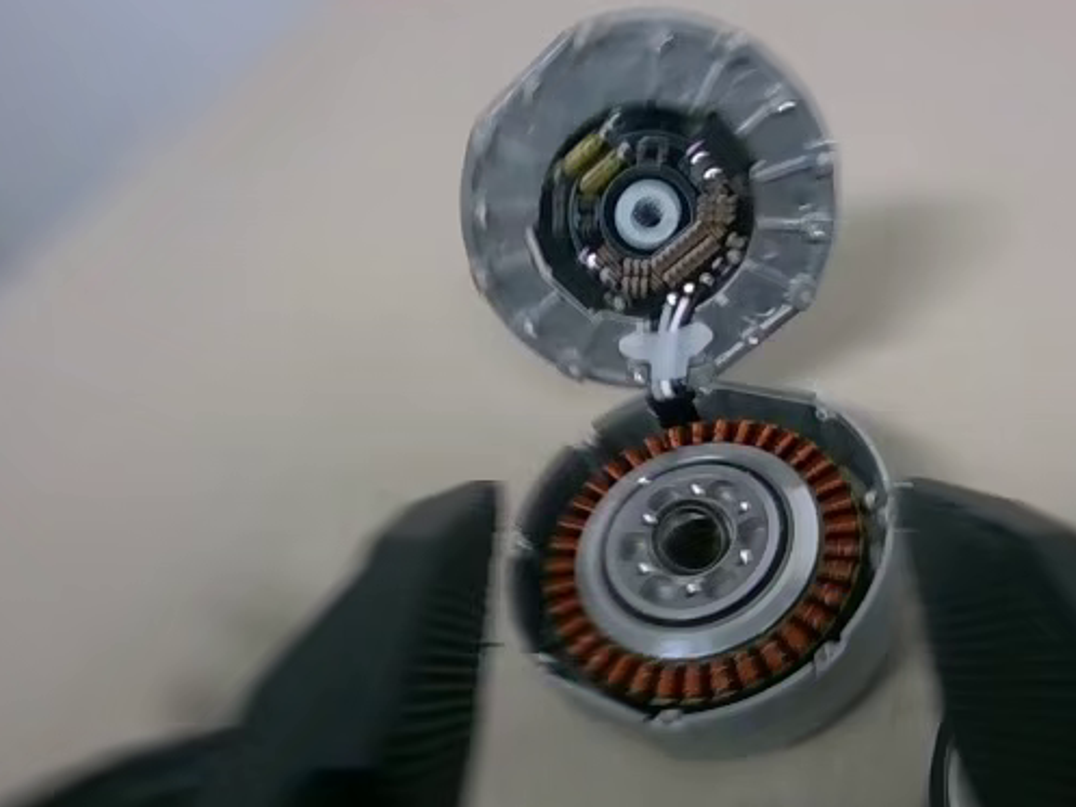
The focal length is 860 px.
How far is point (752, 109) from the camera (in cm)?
19.8
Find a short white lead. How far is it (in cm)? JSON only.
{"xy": [661, 353], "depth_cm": 21.9}
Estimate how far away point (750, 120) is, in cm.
19.9
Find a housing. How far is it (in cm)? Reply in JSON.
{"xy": [696, 544], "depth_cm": 19.4}
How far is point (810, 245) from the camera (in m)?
0.21
